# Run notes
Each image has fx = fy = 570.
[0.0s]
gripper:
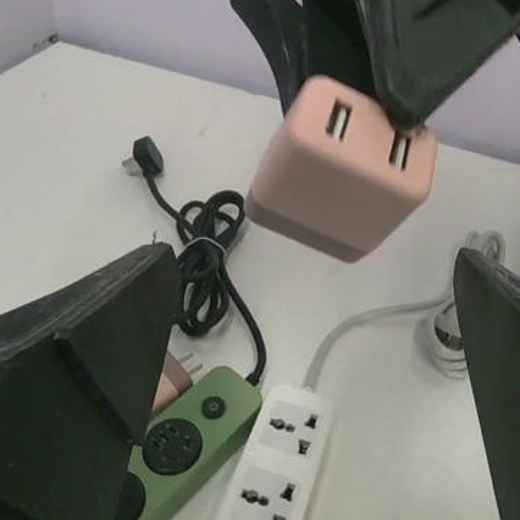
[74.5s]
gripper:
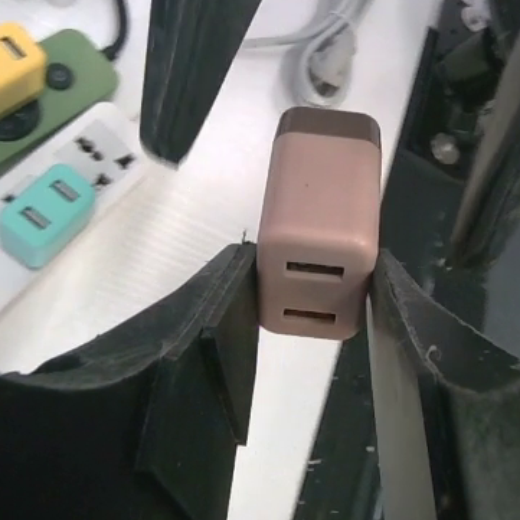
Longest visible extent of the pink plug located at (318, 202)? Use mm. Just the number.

55

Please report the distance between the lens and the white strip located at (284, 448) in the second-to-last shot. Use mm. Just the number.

362

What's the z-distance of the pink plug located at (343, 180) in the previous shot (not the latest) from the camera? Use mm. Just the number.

144

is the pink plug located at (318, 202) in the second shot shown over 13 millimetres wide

Yep

